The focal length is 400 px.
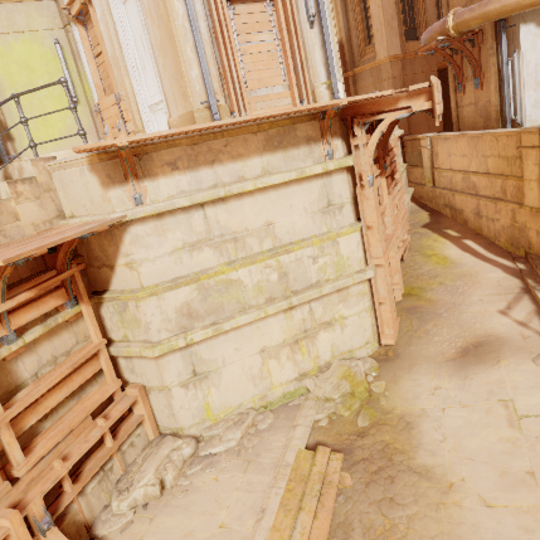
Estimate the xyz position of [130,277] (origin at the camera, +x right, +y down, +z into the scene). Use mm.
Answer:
(-2177, 94, 6511)

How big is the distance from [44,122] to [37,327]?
8.29m

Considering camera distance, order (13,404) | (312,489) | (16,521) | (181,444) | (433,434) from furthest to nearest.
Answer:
(181,444), (433,434), (312,489), (13,404), (16,521)

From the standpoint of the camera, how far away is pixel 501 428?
605cm

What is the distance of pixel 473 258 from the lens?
423 inches

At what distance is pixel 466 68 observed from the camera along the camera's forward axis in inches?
444

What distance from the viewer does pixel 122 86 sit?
33.0 ft

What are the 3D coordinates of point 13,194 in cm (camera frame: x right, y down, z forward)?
(-357, -108, 580)

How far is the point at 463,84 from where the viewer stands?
11.6 meters

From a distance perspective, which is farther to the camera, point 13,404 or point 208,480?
point 208,480

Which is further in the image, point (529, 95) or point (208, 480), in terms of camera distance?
point (529, 95)

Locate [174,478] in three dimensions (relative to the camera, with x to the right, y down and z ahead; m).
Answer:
(-1.45, 3.20, 6.58)

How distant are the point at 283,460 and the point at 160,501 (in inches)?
74.5

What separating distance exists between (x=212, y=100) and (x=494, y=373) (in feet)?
23.6

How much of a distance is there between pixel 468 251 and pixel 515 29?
5.72 metres

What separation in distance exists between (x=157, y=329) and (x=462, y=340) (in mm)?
5721

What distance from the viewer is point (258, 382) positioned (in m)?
7.55

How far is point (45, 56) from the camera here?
11272 millimetres

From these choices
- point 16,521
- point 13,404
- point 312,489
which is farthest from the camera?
point 312,489

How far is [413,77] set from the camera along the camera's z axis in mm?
18168

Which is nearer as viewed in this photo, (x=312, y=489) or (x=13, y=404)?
(x=13, y=404)

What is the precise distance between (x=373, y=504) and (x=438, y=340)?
141 inches

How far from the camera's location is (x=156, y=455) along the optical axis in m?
6.80
